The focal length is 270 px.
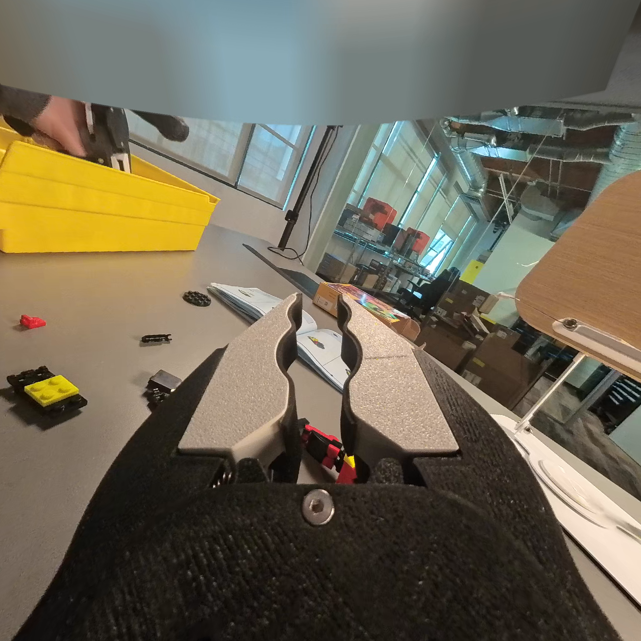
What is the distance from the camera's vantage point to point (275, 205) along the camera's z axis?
11.281 ft

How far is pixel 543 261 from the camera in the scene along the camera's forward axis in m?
0.353

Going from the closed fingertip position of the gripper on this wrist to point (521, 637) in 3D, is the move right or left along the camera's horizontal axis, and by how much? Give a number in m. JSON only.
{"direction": "right", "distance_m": 0.028}

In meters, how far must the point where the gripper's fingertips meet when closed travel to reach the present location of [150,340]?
0.165

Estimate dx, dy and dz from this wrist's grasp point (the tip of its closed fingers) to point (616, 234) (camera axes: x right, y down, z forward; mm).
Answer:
(350, -88, 164)

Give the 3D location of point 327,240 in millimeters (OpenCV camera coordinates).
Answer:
(96, -1127, 3775)

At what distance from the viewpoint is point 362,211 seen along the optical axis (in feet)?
12.759

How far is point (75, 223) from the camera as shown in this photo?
28.7 cm

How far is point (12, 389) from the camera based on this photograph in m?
0.150

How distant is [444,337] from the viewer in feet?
8.966

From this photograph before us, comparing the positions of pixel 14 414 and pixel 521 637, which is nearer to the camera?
pixel 521 637

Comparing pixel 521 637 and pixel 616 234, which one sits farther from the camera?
pixel 616 234

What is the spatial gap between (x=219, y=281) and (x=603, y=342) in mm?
480

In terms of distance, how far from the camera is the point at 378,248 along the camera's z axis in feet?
14.238

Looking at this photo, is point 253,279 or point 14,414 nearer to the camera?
point 14,414

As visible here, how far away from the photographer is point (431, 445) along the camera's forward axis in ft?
0.212

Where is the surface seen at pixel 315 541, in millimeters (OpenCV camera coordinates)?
(-1, 38, 46)

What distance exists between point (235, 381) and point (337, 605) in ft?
0.185

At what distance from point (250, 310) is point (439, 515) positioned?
0.318 metres

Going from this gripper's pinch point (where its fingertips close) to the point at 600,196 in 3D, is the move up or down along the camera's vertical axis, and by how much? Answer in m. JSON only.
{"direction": "up", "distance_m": 0.144}

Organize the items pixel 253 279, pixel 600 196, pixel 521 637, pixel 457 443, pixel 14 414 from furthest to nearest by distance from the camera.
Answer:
pixel 253 279, pixel 600 196, pixel 14 414, pixel 457 443, pixel 521 637

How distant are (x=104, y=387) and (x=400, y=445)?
19.5cm

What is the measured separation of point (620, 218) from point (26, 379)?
0.570 meters

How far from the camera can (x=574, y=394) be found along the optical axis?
4873 mm

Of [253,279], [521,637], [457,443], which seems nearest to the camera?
[521,637]

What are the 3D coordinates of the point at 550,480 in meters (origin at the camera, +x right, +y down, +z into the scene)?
(0.258, 0.180, 0.302)

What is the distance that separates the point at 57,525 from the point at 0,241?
27.2 cm
